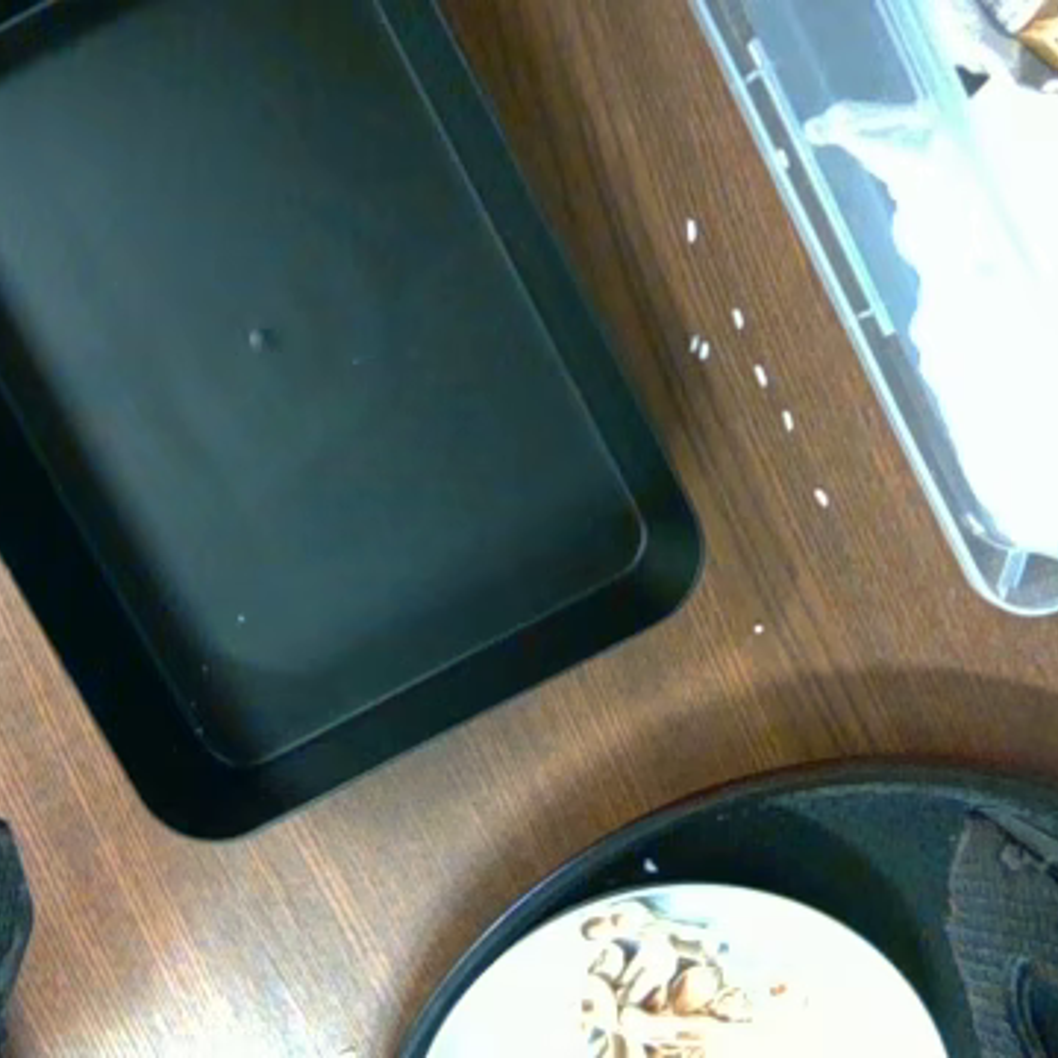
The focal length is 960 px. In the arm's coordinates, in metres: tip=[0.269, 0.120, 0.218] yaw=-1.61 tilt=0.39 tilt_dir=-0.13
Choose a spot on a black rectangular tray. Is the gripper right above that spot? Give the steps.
Black rectangular tray: pixel (274, 442)
Going straight down, the gripper lands at: (467, 586)
Offset right in the image ~ -0.064 m
Offset up in the image ~ 0.048 m
Image right, in the arm's axes = (cos(yaw), sin(yaw)) = (cos(-1.61), sin(-1.61)) = (-0.039, -0.999)
Image up, in the arm's axes = (-sin(yaw), cos(yaw)) = (0.999, -0.039)
Move = offset right * image right + offset up * image up = -0.064 * (-0.039, -0.999) + 0.048 * (0.999, -0.039) = (0.050, 0.062) m
Target = tip + move = (0.269, 0.120) + (0.050, 0.062) = (0.319, 0.182) m
Length of the move = sqrt(0.050**2 + 0.062**2) = 0.080 m
Lined up (within 0.02 m)? 0.080 >= 0.02, so no
